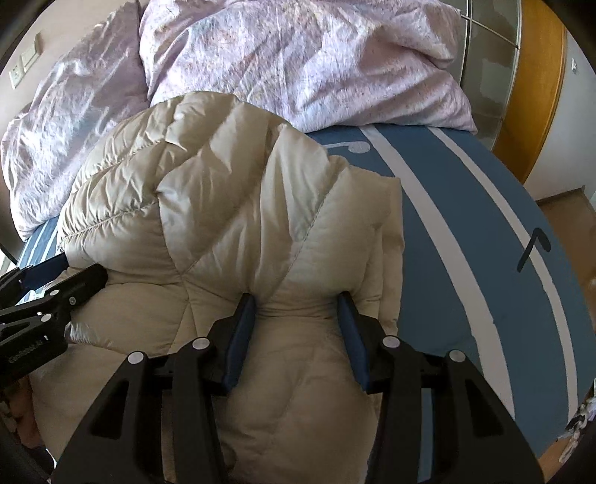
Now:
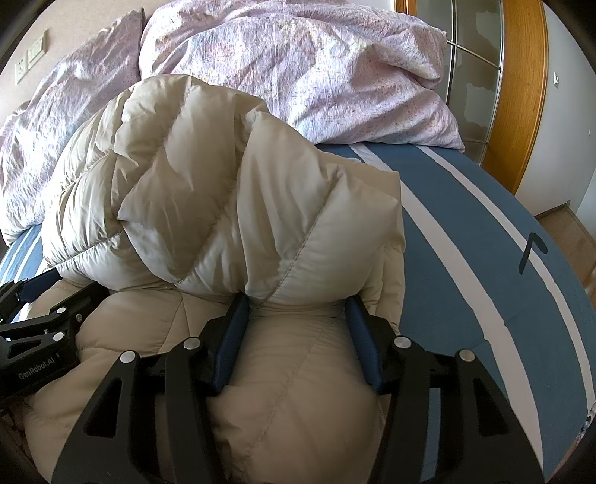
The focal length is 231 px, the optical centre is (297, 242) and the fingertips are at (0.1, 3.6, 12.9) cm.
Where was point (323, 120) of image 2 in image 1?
[332, 103]
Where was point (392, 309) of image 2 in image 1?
[391, 309]
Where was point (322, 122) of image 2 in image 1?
[331, 106]
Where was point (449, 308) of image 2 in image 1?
[442, 305]
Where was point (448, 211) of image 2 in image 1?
[453, 200]
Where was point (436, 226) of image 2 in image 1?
[439, 219]
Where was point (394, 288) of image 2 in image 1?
[393, 288]
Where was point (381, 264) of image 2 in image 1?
[380, 261]
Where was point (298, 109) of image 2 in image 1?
[306, 93]
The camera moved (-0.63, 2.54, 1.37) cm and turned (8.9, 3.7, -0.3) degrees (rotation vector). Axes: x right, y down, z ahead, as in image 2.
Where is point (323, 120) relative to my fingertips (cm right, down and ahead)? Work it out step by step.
Same point in image 1: (332, 103)
Lens distortion: too large to triangulate
Depth by eye ≈ 29.3 cm
Right of the camera ≈ 3.7 cm
Down from the camera ≈ -17.3 cm
Offset = (right, down, depth) - fingertips = (3.7, -17.3, 29.3) - (0.1, 3.6, 12.9) = (3.6, -20.9, 16.4) cm
Is that point where the fingertips would close? no
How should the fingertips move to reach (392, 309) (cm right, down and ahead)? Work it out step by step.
Same point in image 1: (391, 309)
Lens distortion: small
With the camera's turn undone = (391, 309) rotated by (-8.9, -3.7, 0.3) degrees = (379, 348)
Shift in y = 348 - 309 = 39 px
Pixels from centre = 348 - 242 = 106 px
Depth = (focal length × move down - pixels from centre × move ahead) / shift = (231 × 2.54 - 106 × 1.37) / 39 = (586.74 - 145.22) / 39 = 441.52 / 39 = 11.3 cm
Right of the camera ≈ 5.1 cm
Down from the camera ≈ 3.6 cm
Offset = (right, down, depth) - fingertips = (5.1, 3.6, 11.3) - (0.1, 3.6, 12.9) = (5.0, 0.0, -1.6) cm
Is that point where the fingertips would close? maybe
